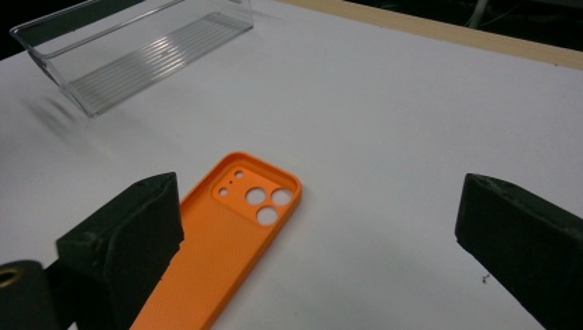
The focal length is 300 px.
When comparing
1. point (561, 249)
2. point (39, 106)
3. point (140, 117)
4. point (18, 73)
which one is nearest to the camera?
point (561, 249)

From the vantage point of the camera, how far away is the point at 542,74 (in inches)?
12.21

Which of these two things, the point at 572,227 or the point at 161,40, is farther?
the point at 161,40

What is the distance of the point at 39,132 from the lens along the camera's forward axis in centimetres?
31.1

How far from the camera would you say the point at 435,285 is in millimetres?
185

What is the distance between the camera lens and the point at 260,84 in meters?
0.34

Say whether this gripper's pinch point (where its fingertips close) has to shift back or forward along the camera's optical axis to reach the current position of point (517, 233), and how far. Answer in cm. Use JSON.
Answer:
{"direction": "back", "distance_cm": 4.2}

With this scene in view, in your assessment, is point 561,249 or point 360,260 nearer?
point 561,249

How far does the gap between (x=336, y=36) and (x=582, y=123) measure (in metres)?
0.27

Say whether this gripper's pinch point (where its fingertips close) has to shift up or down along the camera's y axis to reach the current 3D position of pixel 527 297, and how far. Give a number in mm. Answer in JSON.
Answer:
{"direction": "down", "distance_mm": 24}

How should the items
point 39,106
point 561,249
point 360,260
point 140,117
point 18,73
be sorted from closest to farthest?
point 561,249, point 360,260, point 140,117, point 39,106, point 18,73

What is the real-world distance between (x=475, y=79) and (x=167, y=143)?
323 millimetres

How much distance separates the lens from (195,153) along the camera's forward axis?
0.900 ft

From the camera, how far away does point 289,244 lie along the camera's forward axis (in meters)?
0.21

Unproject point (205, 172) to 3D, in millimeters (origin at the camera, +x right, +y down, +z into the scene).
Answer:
(-74, 7, 259)

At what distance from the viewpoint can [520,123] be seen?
0.880 ft

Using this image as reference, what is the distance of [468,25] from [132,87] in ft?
5.44

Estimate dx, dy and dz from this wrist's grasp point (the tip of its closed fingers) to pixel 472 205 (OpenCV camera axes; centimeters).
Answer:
(4.1, 0.5, -3.0)

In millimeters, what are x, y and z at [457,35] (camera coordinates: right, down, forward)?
(234, -182, 417)

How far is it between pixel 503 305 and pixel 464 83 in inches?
8.86

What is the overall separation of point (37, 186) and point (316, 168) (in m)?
0.25

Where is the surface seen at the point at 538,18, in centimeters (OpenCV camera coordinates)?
(133.0, -78.5, 159.8)

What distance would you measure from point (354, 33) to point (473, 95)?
0.580ft

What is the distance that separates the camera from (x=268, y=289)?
19.1 cm

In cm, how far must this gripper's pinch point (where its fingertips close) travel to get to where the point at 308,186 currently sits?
12.9

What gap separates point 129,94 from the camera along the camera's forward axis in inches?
13.52

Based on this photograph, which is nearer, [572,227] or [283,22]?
[572,227]
